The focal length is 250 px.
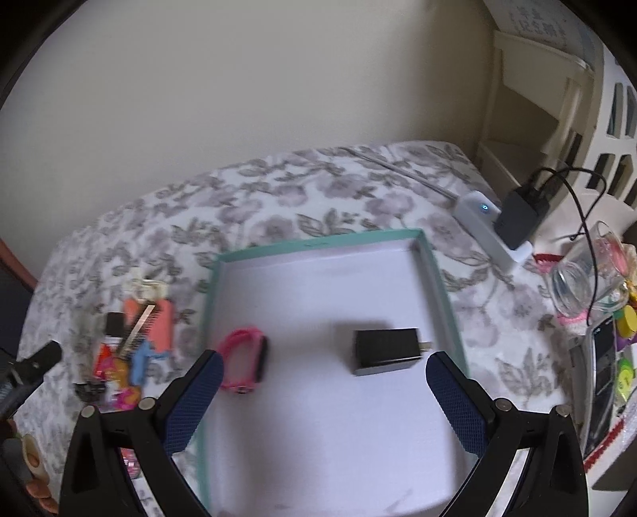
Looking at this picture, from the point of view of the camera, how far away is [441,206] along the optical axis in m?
0.302

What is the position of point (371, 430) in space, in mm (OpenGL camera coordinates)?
(41, -126, -176)

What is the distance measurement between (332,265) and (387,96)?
35.0cm

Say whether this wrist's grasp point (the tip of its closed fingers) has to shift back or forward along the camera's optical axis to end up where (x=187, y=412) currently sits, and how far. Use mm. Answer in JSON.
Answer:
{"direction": "back", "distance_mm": 61}

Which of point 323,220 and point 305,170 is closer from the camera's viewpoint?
point 323,220

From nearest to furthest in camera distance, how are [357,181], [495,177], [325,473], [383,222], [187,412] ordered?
[187,412] → [325,473] → [383,222] → [357,181] → [495,177]

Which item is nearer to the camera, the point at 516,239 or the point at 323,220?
the point at 516,239

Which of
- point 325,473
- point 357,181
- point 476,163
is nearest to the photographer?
point 325,473

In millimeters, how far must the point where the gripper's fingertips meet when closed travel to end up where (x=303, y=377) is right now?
96

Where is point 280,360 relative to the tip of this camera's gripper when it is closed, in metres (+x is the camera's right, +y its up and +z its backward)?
(-0.040, -0.039, -0.090)

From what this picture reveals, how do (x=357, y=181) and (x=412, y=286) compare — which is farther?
(x=357, y=181)

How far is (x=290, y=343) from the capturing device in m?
0.227

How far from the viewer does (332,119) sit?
383 millimetres

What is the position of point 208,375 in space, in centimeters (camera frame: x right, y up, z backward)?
(-4.7, -3.9, -8.8)

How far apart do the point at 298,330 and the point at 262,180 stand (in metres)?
0.271

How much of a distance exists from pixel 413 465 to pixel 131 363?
312 mm

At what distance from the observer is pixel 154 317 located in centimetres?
23.5

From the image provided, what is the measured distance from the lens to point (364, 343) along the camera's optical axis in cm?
17.6

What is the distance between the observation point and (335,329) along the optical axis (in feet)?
0.750

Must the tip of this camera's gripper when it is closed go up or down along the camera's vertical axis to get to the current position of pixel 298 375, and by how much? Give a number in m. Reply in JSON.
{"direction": "down", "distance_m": 0.049}

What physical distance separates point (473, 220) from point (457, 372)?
0.249 metres

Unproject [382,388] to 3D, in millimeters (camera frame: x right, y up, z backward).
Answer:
(52, -94, -194)

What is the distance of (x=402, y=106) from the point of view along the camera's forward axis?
362 mm

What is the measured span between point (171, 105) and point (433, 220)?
505 mm

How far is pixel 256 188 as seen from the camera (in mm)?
368

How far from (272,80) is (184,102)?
0.568 feet

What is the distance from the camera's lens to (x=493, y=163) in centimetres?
36.4
